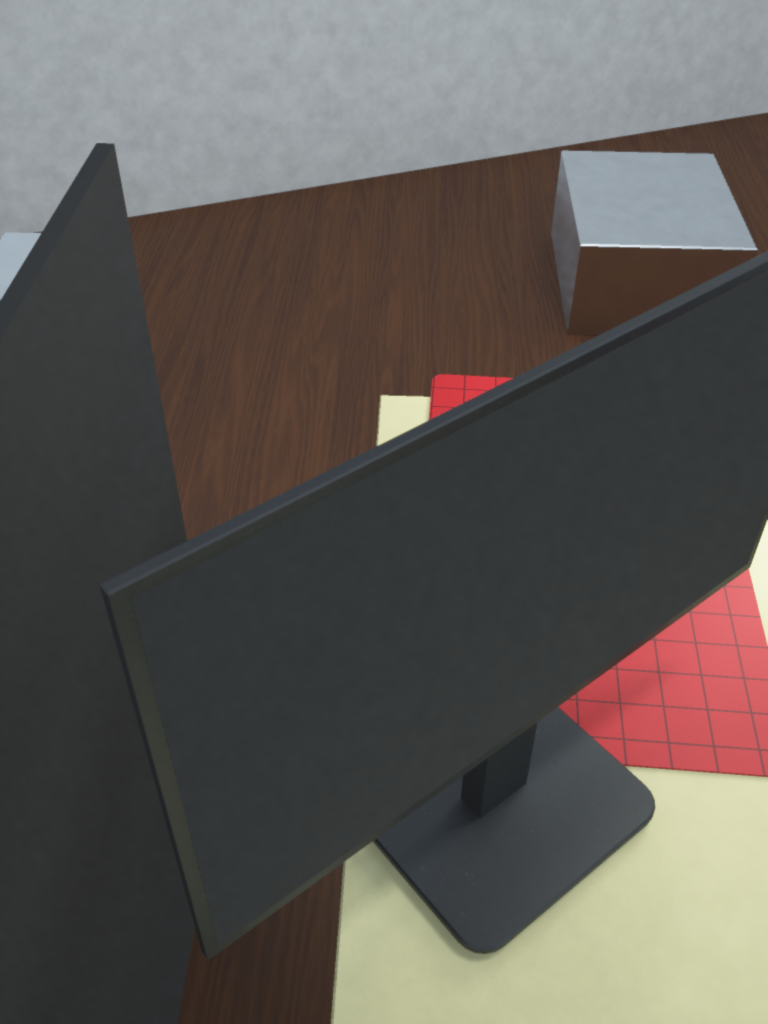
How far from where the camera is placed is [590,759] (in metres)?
0.903

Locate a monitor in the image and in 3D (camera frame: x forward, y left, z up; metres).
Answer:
[450,628], at (0.619, -0.041, -0.072)

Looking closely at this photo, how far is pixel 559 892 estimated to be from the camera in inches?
31.97

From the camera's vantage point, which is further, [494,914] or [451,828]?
[451,828]

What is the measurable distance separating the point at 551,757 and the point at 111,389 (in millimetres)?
627

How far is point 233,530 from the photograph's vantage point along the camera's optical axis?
444 millimetres

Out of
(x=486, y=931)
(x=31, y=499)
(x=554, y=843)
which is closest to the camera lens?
(x=486, y=931)

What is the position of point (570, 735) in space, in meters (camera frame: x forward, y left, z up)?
(0.922, -0.171, -0.205)

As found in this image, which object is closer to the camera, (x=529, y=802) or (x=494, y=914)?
(x=494, y=914)

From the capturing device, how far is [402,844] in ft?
2.763

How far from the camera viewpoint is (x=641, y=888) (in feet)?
2.716

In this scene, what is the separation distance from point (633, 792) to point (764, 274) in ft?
1.534

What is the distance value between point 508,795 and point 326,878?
3.245ft

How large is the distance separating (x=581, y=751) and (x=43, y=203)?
3.105 meters

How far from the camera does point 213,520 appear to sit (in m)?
2.417

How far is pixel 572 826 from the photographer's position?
85.5 cm

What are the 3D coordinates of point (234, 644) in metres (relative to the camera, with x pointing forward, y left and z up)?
(0.488, 0.073, -0.064)

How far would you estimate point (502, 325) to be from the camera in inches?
119.93
